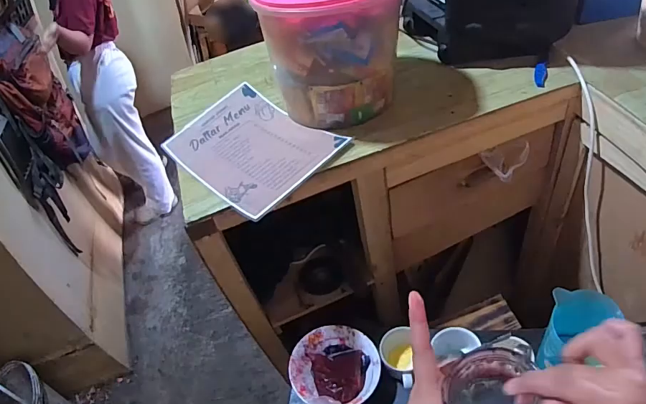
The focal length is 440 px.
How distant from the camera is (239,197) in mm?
677

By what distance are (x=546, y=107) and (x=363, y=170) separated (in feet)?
1.328

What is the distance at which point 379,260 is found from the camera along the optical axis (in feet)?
2.936

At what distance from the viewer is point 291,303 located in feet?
3.035

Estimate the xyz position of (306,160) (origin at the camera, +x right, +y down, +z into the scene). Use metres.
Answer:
(-0.026, -0.064, 0.703)

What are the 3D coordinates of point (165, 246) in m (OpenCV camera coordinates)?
(-0.824, 0.233, 2.176)

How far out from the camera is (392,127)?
2.415 feet

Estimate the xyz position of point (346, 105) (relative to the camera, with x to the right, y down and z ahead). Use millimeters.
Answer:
(35, -158, 722)

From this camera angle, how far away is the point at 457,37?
2.630 feet

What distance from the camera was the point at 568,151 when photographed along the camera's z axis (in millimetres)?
873

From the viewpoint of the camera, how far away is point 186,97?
0.932 meters

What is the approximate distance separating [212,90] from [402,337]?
0.628 meters

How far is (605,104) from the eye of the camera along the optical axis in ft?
2.316

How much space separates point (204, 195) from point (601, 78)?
79.4 cm

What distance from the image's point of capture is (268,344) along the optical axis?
92.8 centimetres
